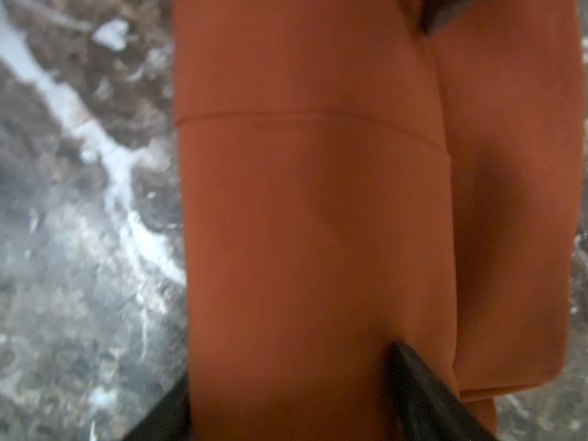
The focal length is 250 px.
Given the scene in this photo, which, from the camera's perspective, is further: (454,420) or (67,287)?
(67,287)

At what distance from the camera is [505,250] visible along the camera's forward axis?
0.107 metres

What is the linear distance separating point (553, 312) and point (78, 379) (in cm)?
20.2

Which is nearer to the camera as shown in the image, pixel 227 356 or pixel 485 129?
pixel 227 356

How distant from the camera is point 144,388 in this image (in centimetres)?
9.6

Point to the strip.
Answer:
(319, 210)

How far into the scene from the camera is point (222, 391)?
0.070 meters

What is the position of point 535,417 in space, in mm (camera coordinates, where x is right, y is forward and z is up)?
(140, 135, -106)

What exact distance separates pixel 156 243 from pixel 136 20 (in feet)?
0.238

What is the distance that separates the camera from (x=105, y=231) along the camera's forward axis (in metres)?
0.090

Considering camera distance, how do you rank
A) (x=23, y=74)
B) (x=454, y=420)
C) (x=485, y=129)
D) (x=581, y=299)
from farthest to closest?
(x=581, y=299)
(x=485, y=129)
(x=23, y=74)
(x=454, y=420)

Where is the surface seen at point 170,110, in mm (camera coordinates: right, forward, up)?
(-44, 92, 37)

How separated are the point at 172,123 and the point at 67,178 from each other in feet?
0.125

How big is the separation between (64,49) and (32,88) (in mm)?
16

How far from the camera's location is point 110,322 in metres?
0.092

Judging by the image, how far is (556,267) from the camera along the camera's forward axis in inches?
4.37

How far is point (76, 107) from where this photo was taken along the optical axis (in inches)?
3.41

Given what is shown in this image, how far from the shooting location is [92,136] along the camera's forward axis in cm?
8.8
